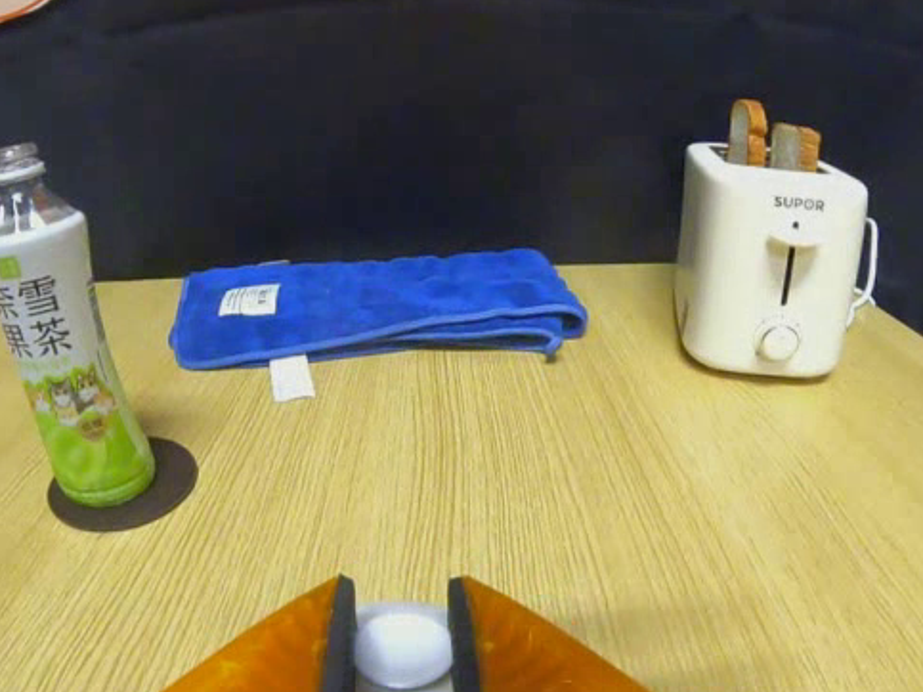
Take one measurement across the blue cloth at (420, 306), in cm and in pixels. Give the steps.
Actual size ≈ 36.5 cm
Edge pixels: (179, 316), (578, 300)
Size in pixels = √((578 - 179)² + (316 - 300)²) = 399 px
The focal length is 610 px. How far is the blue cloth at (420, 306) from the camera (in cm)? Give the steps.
Depth = focal length × actual size / size in pixels = 610 × 36.5 / 399 = 55.8 cm
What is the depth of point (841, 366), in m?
0.426
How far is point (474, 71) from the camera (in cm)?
55.1
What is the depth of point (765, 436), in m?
0.346
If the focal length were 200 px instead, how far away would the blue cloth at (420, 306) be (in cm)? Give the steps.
Depth = focal length × actual size / size in pixels = 200 × 36.5 / 399 = 18.3 cm
